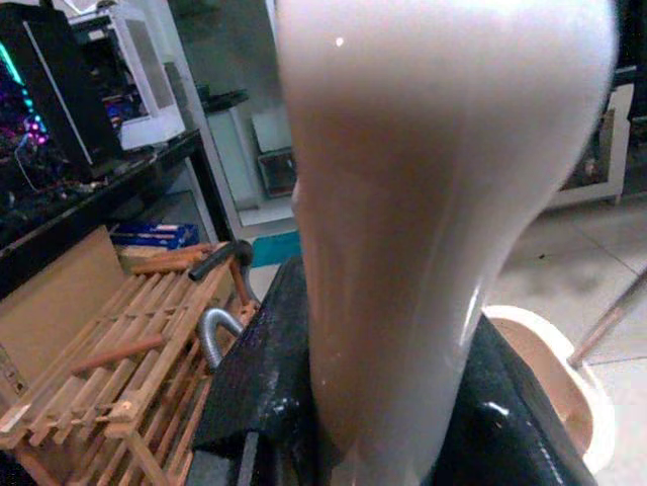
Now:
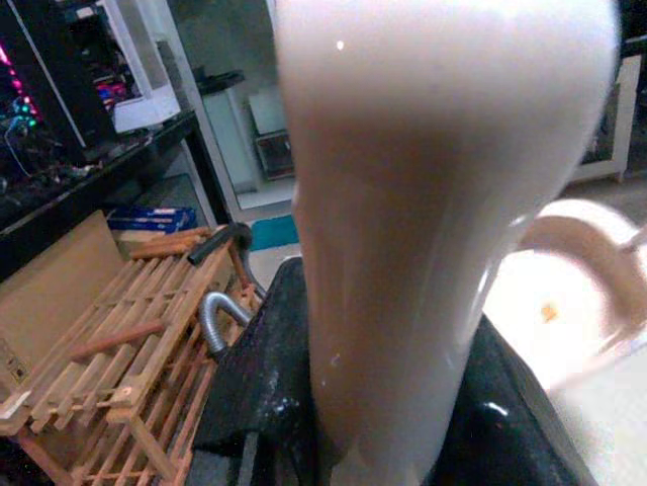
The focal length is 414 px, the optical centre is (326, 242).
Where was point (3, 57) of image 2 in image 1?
[16, 77]
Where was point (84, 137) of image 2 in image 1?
[91, 154]
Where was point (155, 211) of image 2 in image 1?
[157, 227]
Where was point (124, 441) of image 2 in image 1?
[121, 457]
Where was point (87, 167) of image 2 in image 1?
[93, 184]
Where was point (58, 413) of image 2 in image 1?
[57, 427]
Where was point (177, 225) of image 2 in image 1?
[179, 241]
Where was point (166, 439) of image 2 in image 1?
[163, 455]
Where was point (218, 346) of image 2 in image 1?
[217, 361]
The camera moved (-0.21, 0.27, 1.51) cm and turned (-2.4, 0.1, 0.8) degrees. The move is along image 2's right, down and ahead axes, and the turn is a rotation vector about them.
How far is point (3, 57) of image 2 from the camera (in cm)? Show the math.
In image 1: (16, 77)
Lens distortion: small
Without the rotation = (16, 77) rotated by (2.4, -0.1, -0.8) degrees = (7, 61)
Parallax in x = 7 - 3 = 4 px, too small to triangulate
Depth by eye: about 86.0 cm
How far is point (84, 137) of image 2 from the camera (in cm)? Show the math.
In image 1: (91, 154)
Lens distortion: small
Without the rotation = (91, 154) rotated by (2.4, -0.1, -0.8) degrees = (86, 139)
Parallax in x = 86 - 84 = 2 px, too small to triangulate
Depth by eye: about 95.1 cm
